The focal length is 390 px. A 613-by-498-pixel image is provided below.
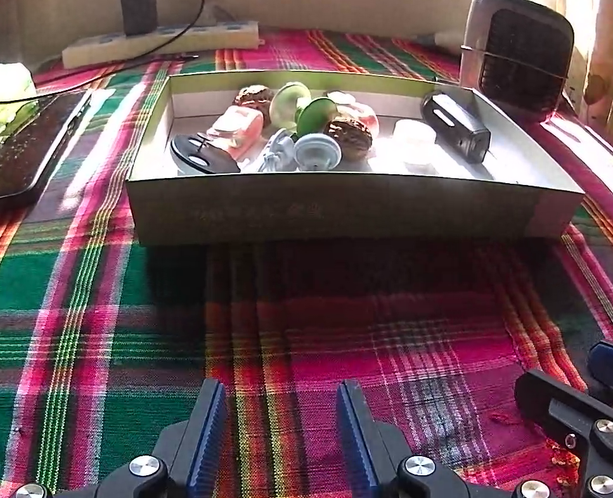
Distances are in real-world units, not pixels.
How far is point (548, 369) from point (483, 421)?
0.152 ft

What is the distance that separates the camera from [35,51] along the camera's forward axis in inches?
18.27

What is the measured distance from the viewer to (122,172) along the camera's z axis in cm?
21.4

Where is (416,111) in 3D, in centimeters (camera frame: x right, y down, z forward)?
(9.0, -11.4, 29.9)

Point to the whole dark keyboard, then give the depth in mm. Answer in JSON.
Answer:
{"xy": [25, 154], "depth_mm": 215}

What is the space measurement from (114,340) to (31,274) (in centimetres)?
6.6

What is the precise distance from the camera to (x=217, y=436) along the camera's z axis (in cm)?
9.3

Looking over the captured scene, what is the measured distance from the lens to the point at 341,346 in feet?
0.471

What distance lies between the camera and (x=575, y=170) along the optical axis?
11.94 inches

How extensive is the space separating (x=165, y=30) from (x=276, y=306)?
0.453 m

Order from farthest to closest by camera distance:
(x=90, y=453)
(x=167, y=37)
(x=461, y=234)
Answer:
1. (x=167, y=37)
2. (x=461, y=234)
3. (x=90, y=453)

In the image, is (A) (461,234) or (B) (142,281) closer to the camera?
(B) (142,281)

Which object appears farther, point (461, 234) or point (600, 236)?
point (600, 236)

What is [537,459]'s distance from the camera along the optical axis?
113mm

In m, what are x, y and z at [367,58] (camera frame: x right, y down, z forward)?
(0.080, -0.244, 0.453)

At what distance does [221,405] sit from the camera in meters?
0.104

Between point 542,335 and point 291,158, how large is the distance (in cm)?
15.9

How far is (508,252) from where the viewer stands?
0.197 m
